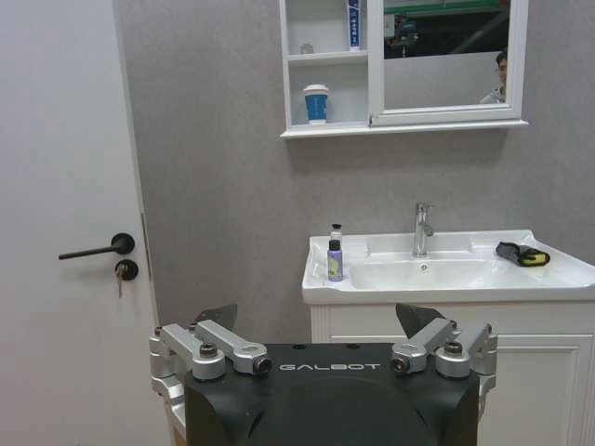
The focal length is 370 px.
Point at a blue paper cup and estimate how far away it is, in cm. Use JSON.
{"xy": [317, 93], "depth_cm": 121.6}
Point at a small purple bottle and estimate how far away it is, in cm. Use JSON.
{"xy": [336, 255], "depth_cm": 106.5}
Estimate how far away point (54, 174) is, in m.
0.83
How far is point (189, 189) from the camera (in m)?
1.41
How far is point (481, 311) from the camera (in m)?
0.94
